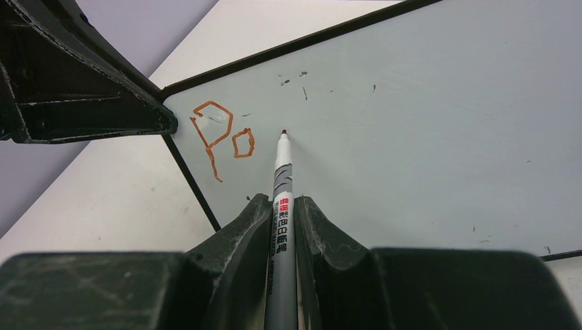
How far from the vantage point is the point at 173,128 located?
0.19 metres

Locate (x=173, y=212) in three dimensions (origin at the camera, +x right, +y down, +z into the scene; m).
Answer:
(-0.156, 0.065, 0.401)

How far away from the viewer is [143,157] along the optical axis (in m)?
0.48

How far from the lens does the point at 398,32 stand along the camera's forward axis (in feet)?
0.53

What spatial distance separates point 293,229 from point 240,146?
0.09 metres

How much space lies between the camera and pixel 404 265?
0.03 m

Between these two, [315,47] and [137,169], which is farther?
[137,169]

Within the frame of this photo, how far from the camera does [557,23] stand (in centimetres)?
15.3

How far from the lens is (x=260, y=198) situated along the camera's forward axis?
0.437ft

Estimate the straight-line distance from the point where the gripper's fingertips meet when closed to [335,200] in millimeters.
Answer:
74

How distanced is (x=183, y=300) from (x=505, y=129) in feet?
0.69

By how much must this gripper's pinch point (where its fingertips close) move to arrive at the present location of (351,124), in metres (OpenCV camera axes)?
(0.042, -0.043, 0.036)

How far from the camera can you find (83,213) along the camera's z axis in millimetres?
455

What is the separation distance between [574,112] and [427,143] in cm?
8.3

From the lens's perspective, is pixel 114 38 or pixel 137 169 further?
pixel 114 38

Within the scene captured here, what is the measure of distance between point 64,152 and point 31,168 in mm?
55

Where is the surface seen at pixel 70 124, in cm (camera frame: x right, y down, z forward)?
(-13.0, -2.4, 17.6)

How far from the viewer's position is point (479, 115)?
177 mm

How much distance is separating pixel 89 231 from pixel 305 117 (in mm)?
409

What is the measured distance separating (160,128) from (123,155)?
368 millimetres

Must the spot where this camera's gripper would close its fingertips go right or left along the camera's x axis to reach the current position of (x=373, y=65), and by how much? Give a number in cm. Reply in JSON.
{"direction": "right", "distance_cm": 5.1}

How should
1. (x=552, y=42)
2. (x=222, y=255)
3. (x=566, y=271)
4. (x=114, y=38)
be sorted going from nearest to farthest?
(x=222, y=255) → (x=552, y=42) → (x=566, y=271) → (x=114, y=38)

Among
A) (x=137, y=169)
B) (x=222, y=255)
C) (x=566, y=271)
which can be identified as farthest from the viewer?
(x=137, y=169)

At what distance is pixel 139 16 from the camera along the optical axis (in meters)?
0.58

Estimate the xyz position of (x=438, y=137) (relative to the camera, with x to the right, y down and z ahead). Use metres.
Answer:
(0.094, -0.017, 0.186)

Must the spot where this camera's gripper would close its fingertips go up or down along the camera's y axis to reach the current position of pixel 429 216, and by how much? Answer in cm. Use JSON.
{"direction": "down", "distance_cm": 2.0}
